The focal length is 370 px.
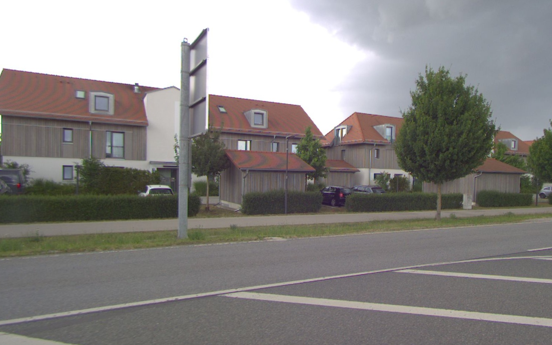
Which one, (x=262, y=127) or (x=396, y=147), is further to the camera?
(x=262, y=127)

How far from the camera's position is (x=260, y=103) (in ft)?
138

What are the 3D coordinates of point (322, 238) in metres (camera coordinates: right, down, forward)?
(1.19, 1.60, 9.25)

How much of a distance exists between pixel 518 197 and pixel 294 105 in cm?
2539

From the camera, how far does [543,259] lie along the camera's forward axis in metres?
6.77

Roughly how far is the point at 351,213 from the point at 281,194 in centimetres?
410

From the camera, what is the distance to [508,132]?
2417 inches

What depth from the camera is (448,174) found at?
18.3 metres

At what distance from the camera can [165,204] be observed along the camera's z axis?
18.4 metres

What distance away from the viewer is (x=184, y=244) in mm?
8347

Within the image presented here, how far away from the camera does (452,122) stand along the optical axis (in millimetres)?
17254

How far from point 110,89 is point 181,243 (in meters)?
30.9

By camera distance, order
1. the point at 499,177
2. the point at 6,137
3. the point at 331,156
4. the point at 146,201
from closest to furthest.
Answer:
1. the point at 146,201
2. the point at 6,137
3. the point at 499,177
4. the point at 331,156

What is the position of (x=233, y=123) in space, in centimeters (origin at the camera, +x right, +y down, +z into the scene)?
(-398, -452, 3623)

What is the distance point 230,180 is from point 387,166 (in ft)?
87.8

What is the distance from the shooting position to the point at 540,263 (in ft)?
21.0

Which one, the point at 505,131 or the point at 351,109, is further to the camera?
the point at 505,131

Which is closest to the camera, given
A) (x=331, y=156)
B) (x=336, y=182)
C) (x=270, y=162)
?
(x=270, y=162)

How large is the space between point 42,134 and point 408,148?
27.4m

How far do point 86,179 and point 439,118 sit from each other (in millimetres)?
25261

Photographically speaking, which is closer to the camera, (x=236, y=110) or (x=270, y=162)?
(x=270, y=162)

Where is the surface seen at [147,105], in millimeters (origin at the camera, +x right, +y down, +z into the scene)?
(-11090, -5574, 33165)

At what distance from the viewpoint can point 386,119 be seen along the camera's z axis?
163ft
